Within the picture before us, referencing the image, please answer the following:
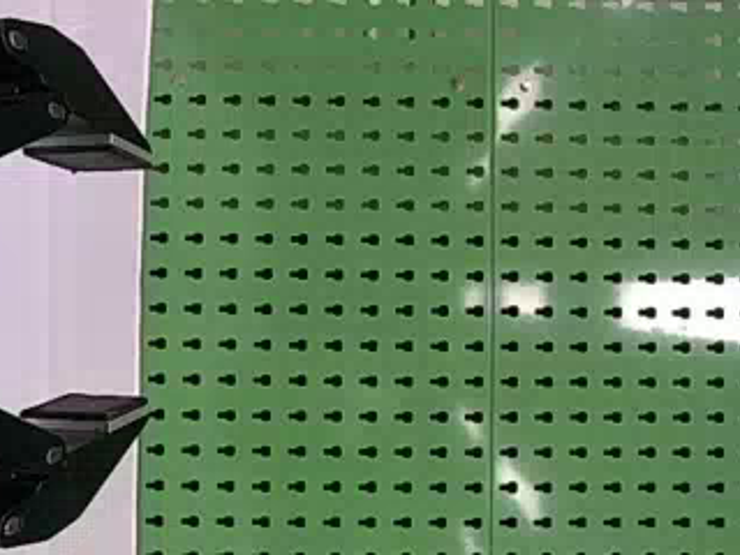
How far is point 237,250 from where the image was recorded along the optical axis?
705mm

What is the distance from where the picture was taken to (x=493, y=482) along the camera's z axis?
0.70 m

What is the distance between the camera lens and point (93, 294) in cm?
58.1

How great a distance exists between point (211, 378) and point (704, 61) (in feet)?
2.78

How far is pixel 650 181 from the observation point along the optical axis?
72.5cm

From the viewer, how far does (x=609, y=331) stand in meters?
0.72

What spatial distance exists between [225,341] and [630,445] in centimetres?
59.7

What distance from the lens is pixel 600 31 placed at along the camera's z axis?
0.73 m

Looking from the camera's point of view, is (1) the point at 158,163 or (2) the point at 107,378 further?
(1) the point at 158,163

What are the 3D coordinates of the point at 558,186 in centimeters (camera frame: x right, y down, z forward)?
(27.1, -13.1, 72.1)

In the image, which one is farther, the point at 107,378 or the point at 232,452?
the point at 232,452

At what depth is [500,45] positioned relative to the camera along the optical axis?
0.73 metres

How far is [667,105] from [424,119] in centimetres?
35.5

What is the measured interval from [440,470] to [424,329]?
200 millimetres

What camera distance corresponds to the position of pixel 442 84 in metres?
0.72

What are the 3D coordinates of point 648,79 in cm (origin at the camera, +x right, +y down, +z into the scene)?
(40.6, -28.8, 73.0)

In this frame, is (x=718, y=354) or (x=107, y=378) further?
(x=718, y=354)

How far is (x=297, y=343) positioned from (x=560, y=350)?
37.7 centimetres

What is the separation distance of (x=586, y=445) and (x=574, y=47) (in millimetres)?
574

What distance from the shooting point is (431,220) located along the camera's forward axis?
2.345 feet

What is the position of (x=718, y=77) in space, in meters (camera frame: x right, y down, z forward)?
(0.508, -0.292, 0.733)
